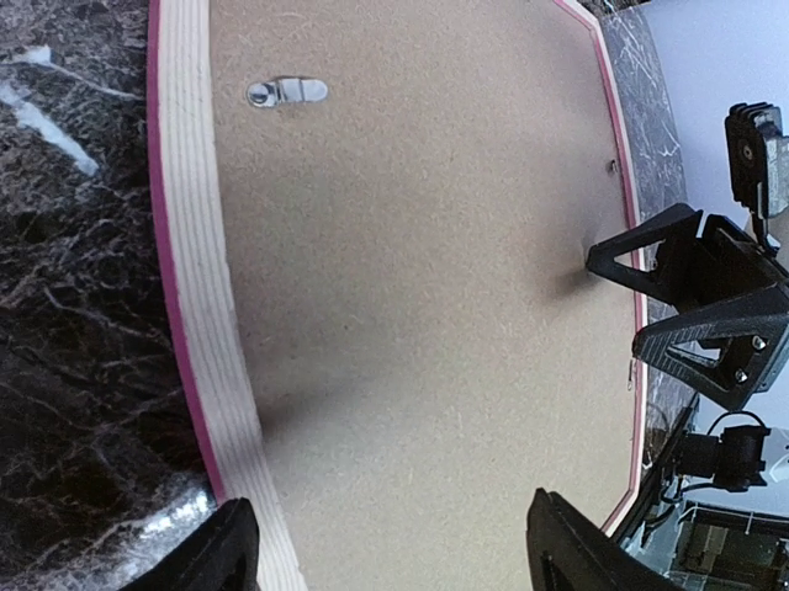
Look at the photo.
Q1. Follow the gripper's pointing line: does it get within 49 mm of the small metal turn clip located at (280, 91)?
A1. no

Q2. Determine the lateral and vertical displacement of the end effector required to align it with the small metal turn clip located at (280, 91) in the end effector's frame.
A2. left 34 mm / up 97 mm

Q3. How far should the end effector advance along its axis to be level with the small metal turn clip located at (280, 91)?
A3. 68 mm

